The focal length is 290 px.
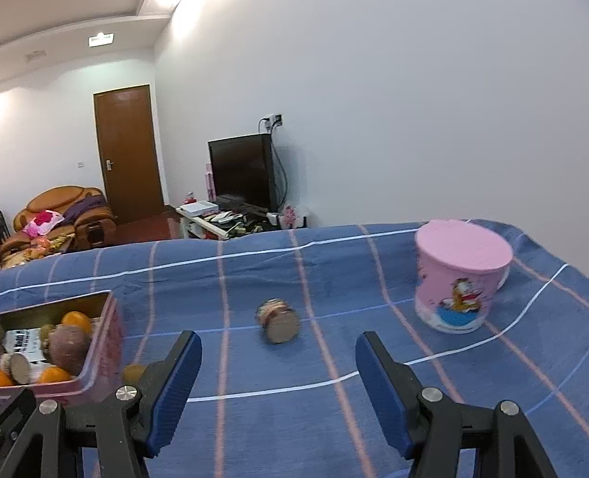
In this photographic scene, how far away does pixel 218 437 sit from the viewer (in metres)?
0.157

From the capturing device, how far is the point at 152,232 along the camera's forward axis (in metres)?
3.298

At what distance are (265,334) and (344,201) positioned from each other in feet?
3.812

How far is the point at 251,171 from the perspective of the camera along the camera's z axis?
65.43 inches

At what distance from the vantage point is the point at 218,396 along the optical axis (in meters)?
0.194

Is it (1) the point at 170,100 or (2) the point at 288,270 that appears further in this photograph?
(1) the point at 170,100

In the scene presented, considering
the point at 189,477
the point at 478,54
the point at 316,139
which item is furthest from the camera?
the point at 316,139

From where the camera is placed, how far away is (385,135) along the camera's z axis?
3.523 ft

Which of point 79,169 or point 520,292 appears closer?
point 520,292

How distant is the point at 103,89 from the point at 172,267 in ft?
14.550

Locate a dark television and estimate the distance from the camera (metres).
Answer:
(243, 171), 1.736 metres

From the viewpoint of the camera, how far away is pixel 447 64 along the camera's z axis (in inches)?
29.93

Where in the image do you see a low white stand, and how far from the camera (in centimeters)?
(204, 226), 183.1 centimeters

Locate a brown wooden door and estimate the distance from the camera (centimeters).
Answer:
[128, 153], 361.2 centimeters

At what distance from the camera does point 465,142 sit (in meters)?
0.814

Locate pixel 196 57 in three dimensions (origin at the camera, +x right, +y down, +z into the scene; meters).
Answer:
(-0.902, -1.774, 2.264)

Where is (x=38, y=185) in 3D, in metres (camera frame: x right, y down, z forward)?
(-3.493, -0.836, 2.752)

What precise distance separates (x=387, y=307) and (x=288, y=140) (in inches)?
55.82

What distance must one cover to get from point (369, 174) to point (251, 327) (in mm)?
1054

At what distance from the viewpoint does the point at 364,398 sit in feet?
0.608
